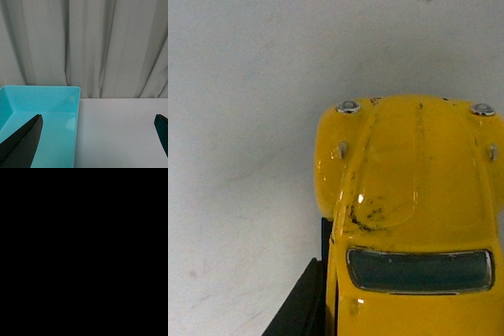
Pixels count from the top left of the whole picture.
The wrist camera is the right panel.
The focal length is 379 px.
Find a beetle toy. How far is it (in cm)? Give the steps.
Position in the image: (415, 235)
Opposite edges: (329, 249), (501, 249)
Size in the image = 501 − 329 = 172 px
Real size ≈ 3.6 cm
Depth = focal length × real size / size in the image = 379 × 3.6 / 172 = 7.9 cm
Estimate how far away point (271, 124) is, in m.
0.104
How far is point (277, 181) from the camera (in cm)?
10.6
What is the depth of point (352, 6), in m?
0.104
